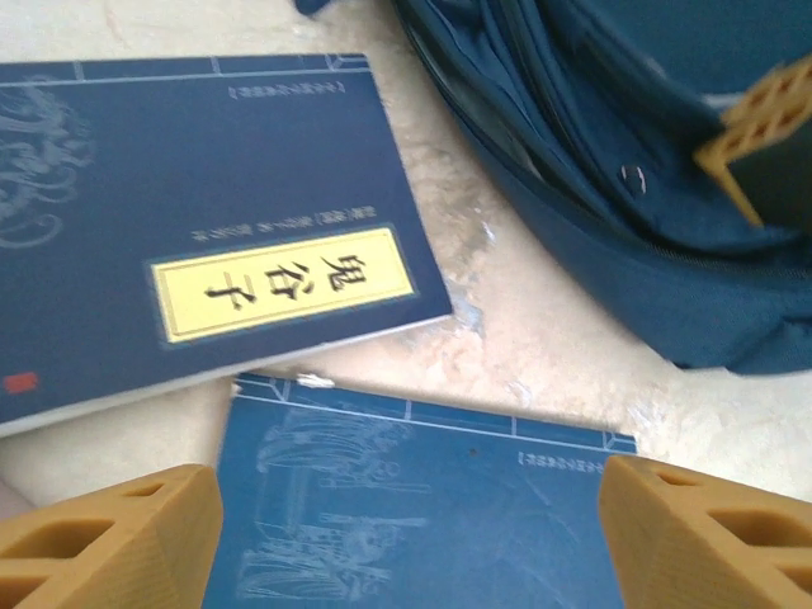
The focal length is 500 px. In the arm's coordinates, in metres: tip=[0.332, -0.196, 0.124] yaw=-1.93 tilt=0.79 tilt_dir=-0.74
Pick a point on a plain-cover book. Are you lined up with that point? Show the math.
Plain-cover book: pixel (419, 494)
Where the gripper would land if it went straight down: (310, 459)
Gap right in the image ≈ 0.043 m
Gap up in the image ≈ -0.014 m
Image right, in the arm's axes = (cos(yaw), sin(yaw)) = (cos(-1.93), sin(-1.93)) = (-0.352, -0.936)
Image up, in the arm's axes = (-sin(yaw), cos(yaw)) = (0.936, -0.352)
Move = gap right * image right + gap up * image up = 0.043 * (-0.352, -0.936) + (-0.014) * (0.936, -0.352) = (-0.028, -0.035) m
New position = tip + move = (0.332, -0.196) + (-0.028, -0.035) = (0.304, -0.231) m
Distance to move = sqrt((-0.028)^2 + (-0.035)^2) = 0.045 m
Lined up (within 0.02 m)? 0.045 >= 0.02, so no
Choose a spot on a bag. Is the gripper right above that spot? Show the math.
Bag: pixel (609, 189)
Where the gripper would land if it went straight down: (310, 459)
Gap right in the image ≈ 0.119 m
Gap up in the image ≈ 0.114 m
Image right, in the arm's axes = (cos(yaw), sin(yaw)) = (cos(-1.93), sin(-1.93)) = (-0.352, -0.936)
Image up, in the arm's axes = (-sin(yaw), cos(yaw)) = (0.936, -0.352)
Move = gap right * image right + gap up * image up = 0.119 * (-0.352, -0.936) + 0.114 * (0.936, -0.352) = (0.065, -0.152) m
New position = tip + move = (0.332, -0.196) + (0.065, -0.152) = (0.397, -0.348) m
Distance to move = sqrt(0.065^2 + (-0.152)^2) = 0.165 m
Lined up (within 0.02 m)? 0.165 >= 0.02, so no
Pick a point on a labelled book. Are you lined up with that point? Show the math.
Labelled book: pixel (189, 230)
Where the gripper would land if it went straight down: (310, 459)
Gap right in the image ≈ -0.050 m
Gap up in the image ≈ 0.079 m
Image right, in the arm's axes = (cos(yaw), sin(yaw)) = (cos(-1.93), sin(-1.93)) = (-0.352, -0.936)
Image up, in the arm's axes = (-sin(yaw), cos(yaw)) = (0.936, -0.352)
Move = gap right * image right + gap up * image up = -0.050 * (-0.352, -0.936) + 0.079 * (0.936, -0.352) = (0.092, 0.019) m
New position = tip + move = (0.332, -0.196) + (0.092, 0.019) = (0.424, -0.177) m
Distance to move = sqrt(0.092^2 + 0.019^2) = 0.094 m
Lined up (within 0.02 m)? 0.094 >= 0.02, so no
